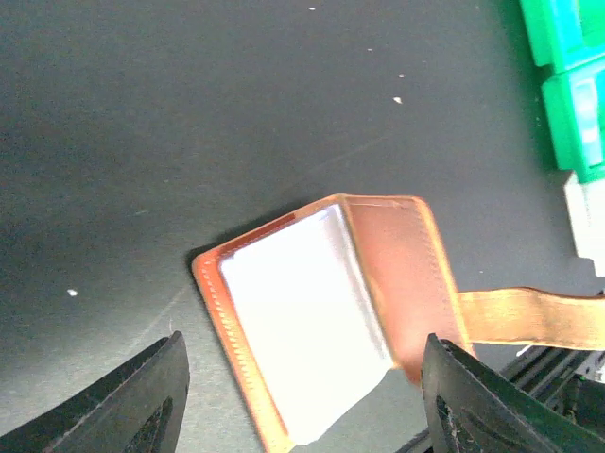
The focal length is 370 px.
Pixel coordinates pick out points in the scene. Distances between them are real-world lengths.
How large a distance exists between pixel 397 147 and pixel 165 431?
0.678 feet

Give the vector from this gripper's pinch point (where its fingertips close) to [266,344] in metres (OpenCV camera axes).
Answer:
(-0.017, 0.018, 0.068)

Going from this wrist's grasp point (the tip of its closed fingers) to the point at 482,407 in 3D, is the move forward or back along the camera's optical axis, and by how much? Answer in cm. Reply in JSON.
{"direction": "back", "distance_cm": 3.2}

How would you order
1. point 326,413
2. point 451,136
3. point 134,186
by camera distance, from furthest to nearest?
point 451,136, point 326,413, point 134,186

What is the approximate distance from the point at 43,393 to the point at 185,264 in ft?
0.205

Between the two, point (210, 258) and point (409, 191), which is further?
point (409, 191)

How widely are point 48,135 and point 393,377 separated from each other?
21.8 cm

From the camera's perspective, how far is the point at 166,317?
5.73 inches

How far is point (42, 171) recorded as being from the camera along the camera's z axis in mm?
121

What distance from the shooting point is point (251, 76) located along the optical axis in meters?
0.172

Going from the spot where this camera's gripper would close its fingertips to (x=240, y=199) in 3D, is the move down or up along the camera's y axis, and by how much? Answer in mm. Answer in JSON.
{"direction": "up", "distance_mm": 47}

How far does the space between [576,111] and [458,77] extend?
0.165m

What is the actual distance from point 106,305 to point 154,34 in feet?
0.347

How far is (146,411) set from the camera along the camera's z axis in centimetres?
7.3

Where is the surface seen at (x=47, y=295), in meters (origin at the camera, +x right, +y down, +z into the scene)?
(-0.084, 0.022, 0.121)

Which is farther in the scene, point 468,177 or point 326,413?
point 468,177

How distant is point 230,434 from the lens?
0.528 feet

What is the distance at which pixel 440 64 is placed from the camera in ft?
0.895

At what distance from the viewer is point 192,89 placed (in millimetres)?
154

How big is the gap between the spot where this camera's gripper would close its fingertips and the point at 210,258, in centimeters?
7.1

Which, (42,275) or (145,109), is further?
(145,109)

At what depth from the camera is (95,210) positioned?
131 mm

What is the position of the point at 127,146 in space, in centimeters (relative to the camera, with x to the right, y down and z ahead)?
(-6.6, -3.1, 13.8)

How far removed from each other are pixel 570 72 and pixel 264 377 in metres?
0.394

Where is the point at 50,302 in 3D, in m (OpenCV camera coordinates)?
(-0.084, 0.024, 0.122)

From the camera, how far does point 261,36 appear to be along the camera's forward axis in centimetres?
17.6

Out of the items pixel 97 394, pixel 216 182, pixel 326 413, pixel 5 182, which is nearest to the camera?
pixel 97 394
